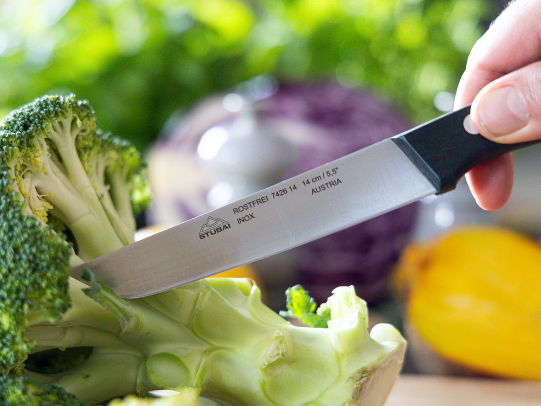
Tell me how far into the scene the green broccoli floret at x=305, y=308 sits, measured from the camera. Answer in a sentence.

The green broccoli floret at x=305, y=308 has a depth from the camera of 32.5 cm.

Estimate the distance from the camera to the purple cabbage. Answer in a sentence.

From where the picture was taken, the purple cabbage is about 57.4 cm away.

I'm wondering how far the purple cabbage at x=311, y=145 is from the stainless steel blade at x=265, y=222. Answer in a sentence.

The segment joining the stainless steel blade at x=265, y=222 and the purple cabbage at x=311, y=145 has a length of 27.3 cm.

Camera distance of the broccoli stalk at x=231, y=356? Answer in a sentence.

The range from the camera to the broccoli stalk at x=231, y=356 is 31.1 cm.

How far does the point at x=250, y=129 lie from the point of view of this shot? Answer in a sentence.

Relative to the camera, the point at x=250, y=129 sits at a depth of 52.1 cm.

